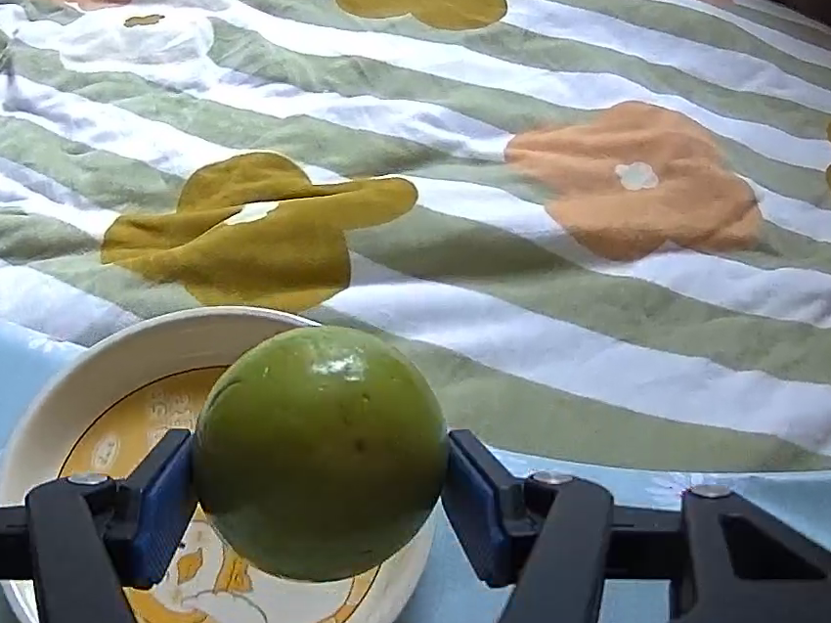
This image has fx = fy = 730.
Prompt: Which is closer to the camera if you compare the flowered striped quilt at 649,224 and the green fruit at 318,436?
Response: The green fruit.

